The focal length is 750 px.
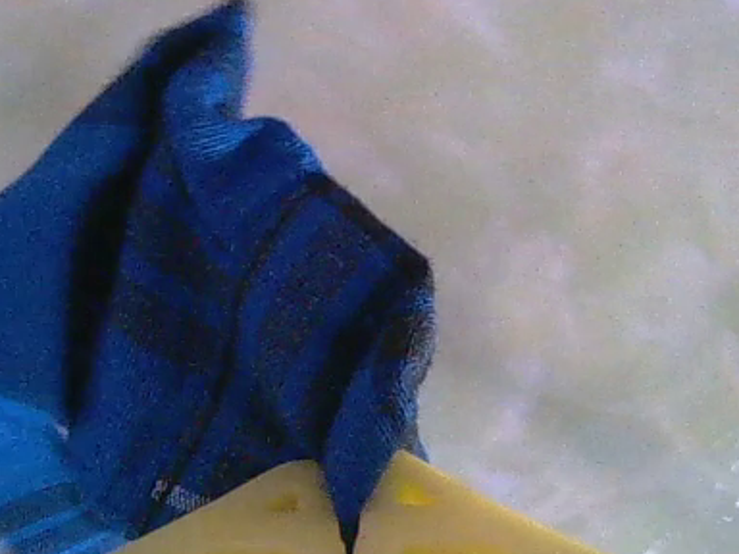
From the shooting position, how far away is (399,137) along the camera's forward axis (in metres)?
0.18

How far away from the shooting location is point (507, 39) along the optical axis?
0.577ft

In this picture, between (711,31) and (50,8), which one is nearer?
(711,31)

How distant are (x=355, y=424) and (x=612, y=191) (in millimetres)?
114

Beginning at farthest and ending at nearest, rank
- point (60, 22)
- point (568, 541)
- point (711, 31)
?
1. point (60, 22)
2. point (711, 31)
3. point (568, 541)

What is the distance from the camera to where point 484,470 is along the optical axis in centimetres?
18.8

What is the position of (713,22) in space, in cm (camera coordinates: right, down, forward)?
(7.7, -5.8, 16.7)

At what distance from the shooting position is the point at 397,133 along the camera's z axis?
7.20 inches

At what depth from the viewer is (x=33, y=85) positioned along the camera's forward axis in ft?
0.66

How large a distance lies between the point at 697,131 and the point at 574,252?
0.127ft

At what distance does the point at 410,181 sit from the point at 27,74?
0.11 m

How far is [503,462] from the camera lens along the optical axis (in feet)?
0.61

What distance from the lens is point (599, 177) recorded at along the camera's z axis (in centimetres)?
17.5

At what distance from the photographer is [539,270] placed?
0.18m

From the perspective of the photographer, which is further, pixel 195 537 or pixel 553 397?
pixel 553 397

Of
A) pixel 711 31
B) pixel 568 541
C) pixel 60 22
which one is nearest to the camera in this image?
pixel 568 541

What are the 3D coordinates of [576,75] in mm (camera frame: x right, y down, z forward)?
(48, -47, 174)

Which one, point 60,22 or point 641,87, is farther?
point 60,22

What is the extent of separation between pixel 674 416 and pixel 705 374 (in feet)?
0.04

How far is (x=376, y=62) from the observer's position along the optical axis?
18.2 centimetres

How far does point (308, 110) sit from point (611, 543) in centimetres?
12.6

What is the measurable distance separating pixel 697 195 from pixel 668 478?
0.07 metres

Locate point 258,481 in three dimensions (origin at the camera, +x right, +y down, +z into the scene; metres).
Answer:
(-0.013, 0.023, 0.086)
